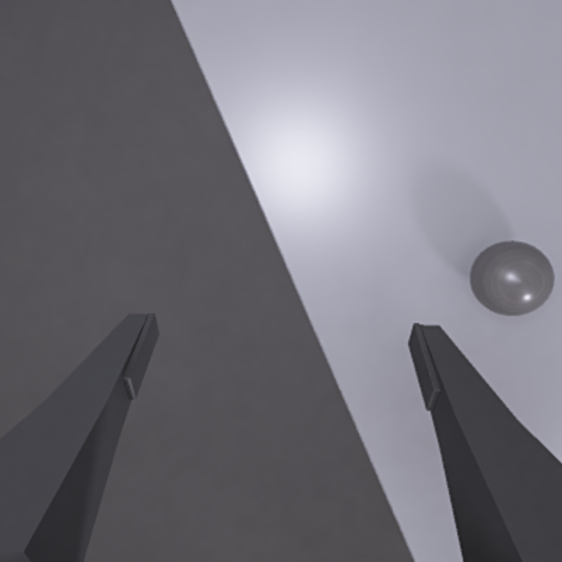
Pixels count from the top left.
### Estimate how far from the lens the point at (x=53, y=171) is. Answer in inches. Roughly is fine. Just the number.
50

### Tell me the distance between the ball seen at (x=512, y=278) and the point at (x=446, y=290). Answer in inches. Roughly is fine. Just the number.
3

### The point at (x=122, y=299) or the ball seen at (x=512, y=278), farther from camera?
point at (x=122, y=299)

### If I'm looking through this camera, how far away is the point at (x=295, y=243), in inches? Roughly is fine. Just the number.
15

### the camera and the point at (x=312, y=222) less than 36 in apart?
yes

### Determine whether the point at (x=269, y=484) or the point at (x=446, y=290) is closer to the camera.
point at (x=446, y=290)

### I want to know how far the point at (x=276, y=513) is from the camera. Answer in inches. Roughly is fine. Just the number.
49

